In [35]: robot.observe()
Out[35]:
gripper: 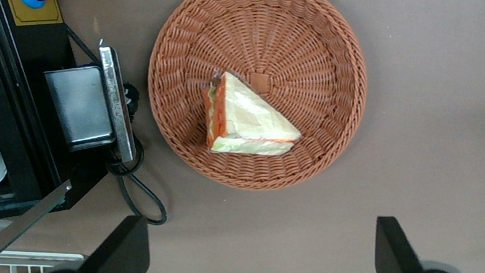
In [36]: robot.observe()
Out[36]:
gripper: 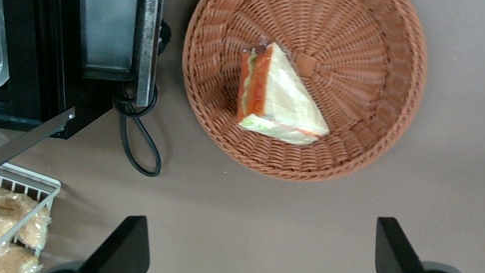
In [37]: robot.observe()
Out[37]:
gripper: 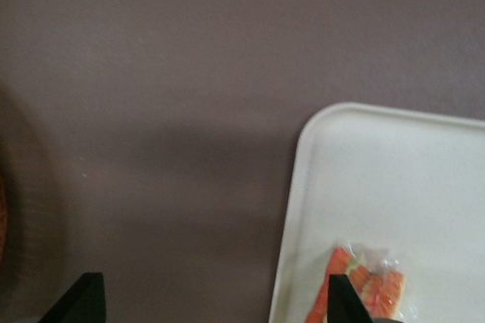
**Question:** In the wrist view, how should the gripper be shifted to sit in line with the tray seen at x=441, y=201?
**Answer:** right by 14.4 cm, up by 0.7 cm

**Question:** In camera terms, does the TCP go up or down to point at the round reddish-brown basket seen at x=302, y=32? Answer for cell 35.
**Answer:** up

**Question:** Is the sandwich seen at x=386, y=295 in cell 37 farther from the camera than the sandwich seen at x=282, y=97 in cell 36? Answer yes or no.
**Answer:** no

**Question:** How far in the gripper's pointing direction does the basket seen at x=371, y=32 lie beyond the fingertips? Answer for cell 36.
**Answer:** around 34.1 cm

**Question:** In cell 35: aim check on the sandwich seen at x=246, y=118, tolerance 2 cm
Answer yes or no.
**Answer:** no

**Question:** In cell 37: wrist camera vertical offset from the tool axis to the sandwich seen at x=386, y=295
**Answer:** down by 4.7 cm

